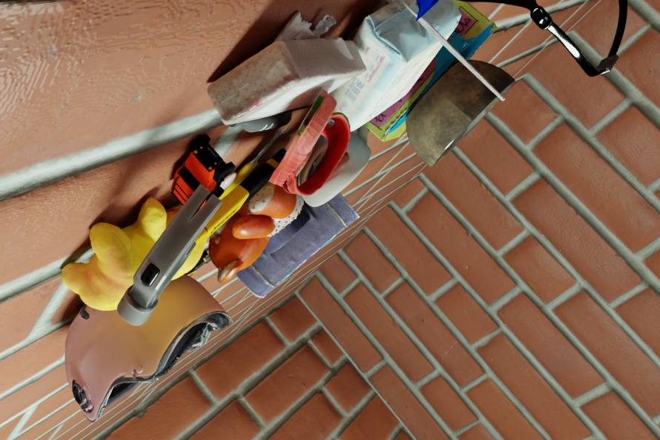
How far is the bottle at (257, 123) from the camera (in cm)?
75.2
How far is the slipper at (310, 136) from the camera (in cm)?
75.6
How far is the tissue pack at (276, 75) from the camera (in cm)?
66.9
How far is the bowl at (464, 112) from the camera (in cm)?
93.8
